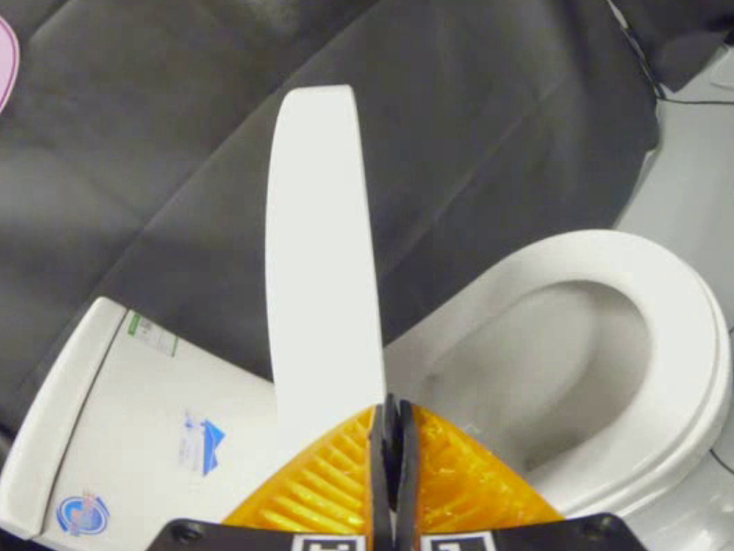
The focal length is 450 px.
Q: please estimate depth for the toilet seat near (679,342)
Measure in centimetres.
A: 27.8
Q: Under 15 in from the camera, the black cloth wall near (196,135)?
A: Nope.
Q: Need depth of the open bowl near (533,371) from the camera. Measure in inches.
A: 19.6
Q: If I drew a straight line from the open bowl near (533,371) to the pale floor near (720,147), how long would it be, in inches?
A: 29.5
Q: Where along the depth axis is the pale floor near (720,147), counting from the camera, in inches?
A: 28.5
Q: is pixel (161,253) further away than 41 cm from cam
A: Yep.
